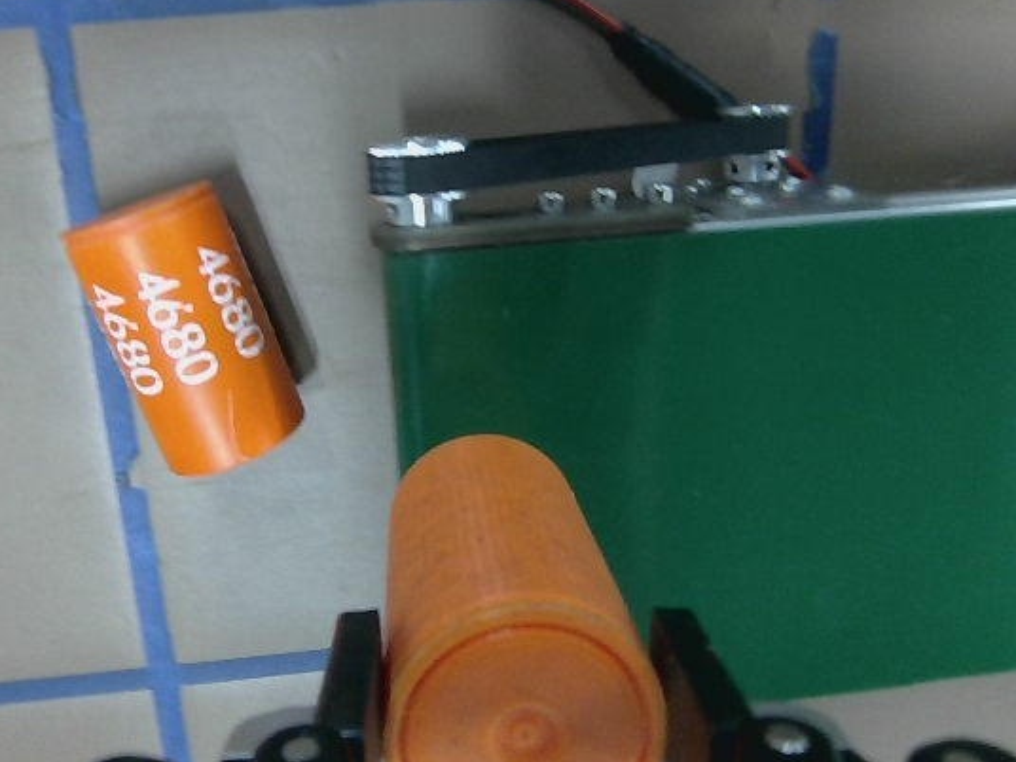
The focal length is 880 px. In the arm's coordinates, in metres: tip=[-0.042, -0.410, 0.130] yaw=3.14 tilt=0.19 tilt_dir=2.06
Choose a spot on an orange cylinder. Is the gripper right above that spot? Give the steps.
Orange cylinder: pixel (526, 692)
Spot straight below the gripper: (512, 659)
Offset right in the image ≈ -0.002 m
Offset up in the image ≈ 0.011 m, after correcting for the viewing angle (in raw pixels, the point is below the landing spot)
Image right, in the arm's axes = (cos(yaw), sin(yaw)) = (cos(3.14), sin(3.14)) = (-1.000, 0.002)
Image up, in the arm's axes = (-sin(yaw), cos(yaw)) = (-0.002, -1.000)
Move = offset right × image right + offset up × image up = -0.002 × (-1.000, 0.002) + 0.011 × (-0.002, -1.000) = (0.002, -0.011) m
Target = tip + move = (-0.042, -0.410) + (0.002, -0.011) = (-0.040, -0.421) m
Length of the move = √(0.002² + (-0.011)²) = 0.011 m
Lined up (within 0.02 m)? 0.011 < 0.02, so yes
